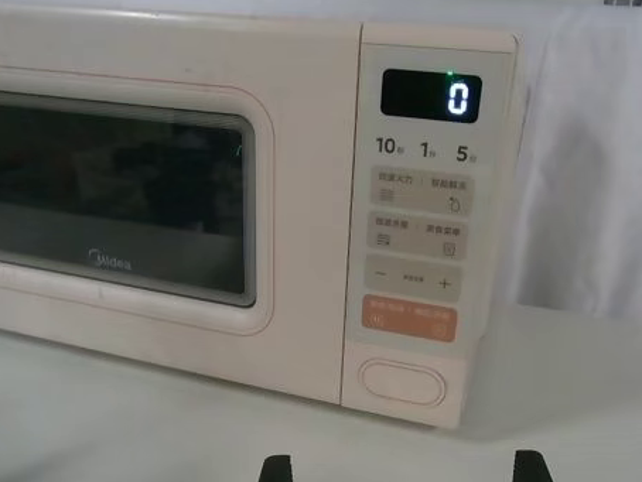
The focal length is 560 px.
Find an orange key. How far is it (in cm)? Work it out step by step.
Location: (410, 320)
Opposite edges: (363, 310), (455, 326)
Size in the image = sqrt((455 - 363)**2 + (326 - 310)**2) = 93 px
Real size ~ 5.7 cm
Depth = focal length * real size / size in the image = 560 * 5.7 / 93 = 34.3 cm
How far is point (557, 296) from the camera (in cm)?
67.3
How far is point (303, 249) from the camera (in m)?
0.345
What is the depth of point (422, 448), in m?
0.369
